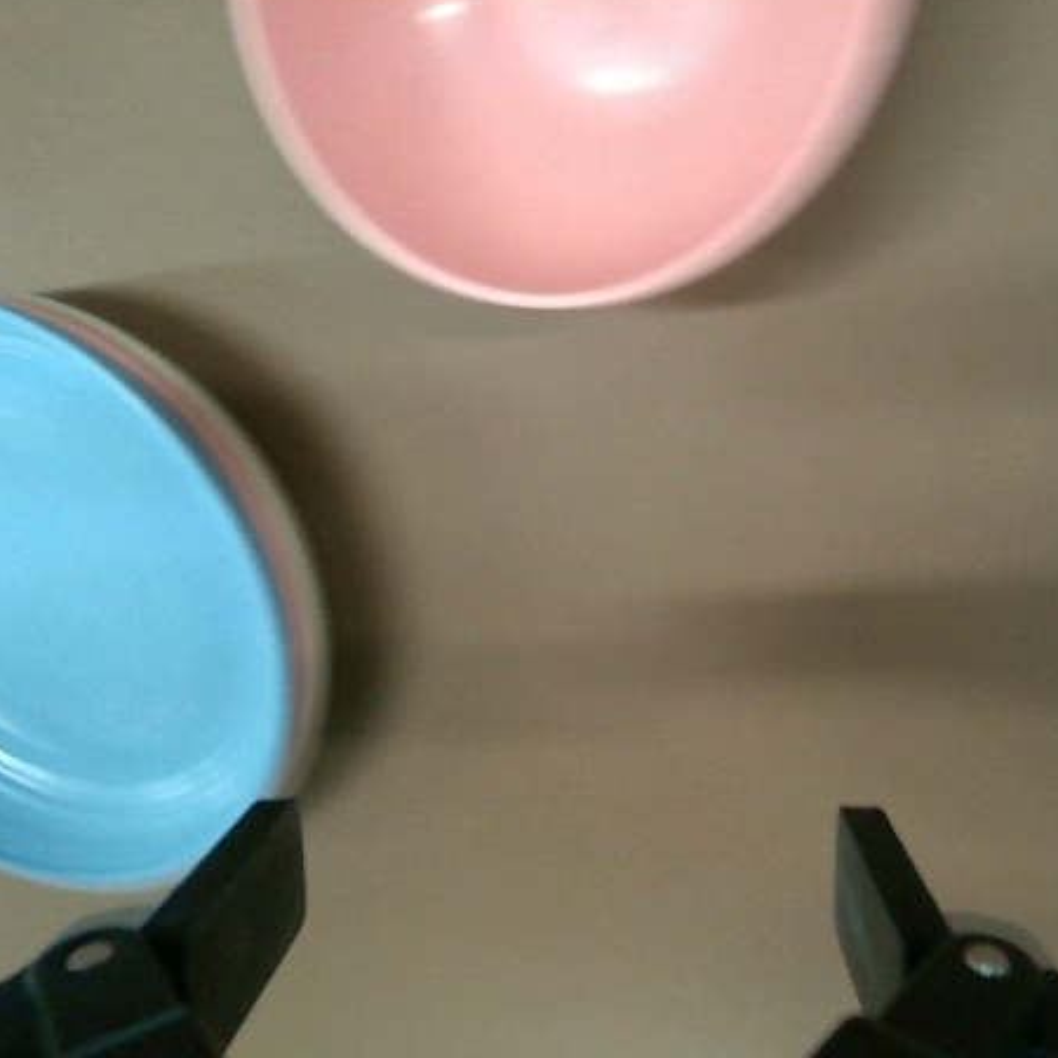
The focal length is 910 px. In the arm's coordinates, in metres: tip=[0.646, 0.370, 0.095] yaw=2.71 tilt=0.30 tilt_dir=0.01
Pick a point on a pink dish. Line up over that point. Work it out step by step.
Pink dish: pixel (541, 116)
Spot straight below the gripper: (698, 614)
Offset right in the image: about -0.039 m
Offset up in the image: about 0.136 m
Image right, in the arm's axes = (cos(yaw), sin(yaw)) = (cos(2.71), sin(2.71)) = (-0.908, 0.418)
Image up, in the arm's axes = (-sin(yaw), cos(yaw)) = (-0.418, -0.908)
Move = offset right * image right + offset up * image up = -0.039 * (-0.908, 0.418) + 0.136 * (-0.418, -0.908) = (-0.021, -0.140) m
Target = tip + move = (0.646, 0.370) + (-0.021, -0.140) = (0.625, 0.230) m
Length of the move = sqrt((-0.021)^2 + (-0.140)^2) = 0.142 m
Lined up already (within 0.02 m)? 0.142 >= 0.02, so no
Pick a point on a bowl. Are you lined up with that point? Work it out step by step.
Bowl: pixel (102, 617)
Spot straight below the gripper: (698, 614)
Offset right in the image: about -0.197 m
Offset up in the image: about -0.012 m
Image right, in the arm's axes = (cos(yaw), sin(yaw)) = (cos(2.71), sin(2.71)) = (-0.908, 0.418)
Image up, in the arm's axes = (-sin(yaw), cos(yaw)) = (-0.418, -0.908)
Move = offset right * image right + offset up * image up = -0.197 * (-0.908, 0.418) + (-0.012) * (-0.418, -0.908) = (0.184, -0.071) m
Target = tip + move = (0.646, 0.370) + (0.184, -0.071) = (0.830, 0.299) m
Length of the move = sqrt(0.184^2 + (-0.071)^2) = 0.197 m
Lined up (within 0.02 m)? 0.197 >= 0.02, so no
